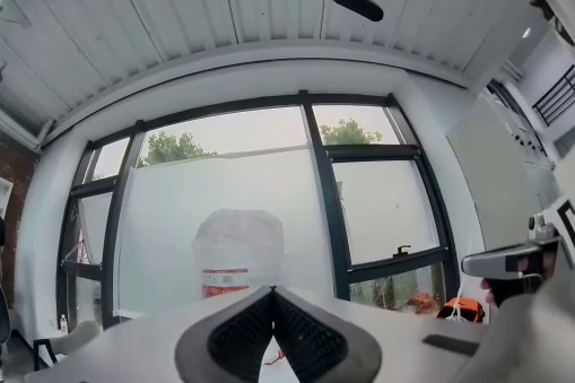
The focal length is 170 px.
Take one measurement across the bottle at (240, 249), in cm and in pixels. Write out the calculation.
Actual size: about 24.4 cm
Edge pixels: (195, 255), (282, 244)
Size in pixels = sqrt((282 - 195)^2 + (255 - 244)^2) = 88 px
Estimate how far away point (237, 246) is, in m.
0.41
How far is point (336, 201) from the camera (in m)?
1.03
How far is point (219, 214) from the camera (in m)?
0.44
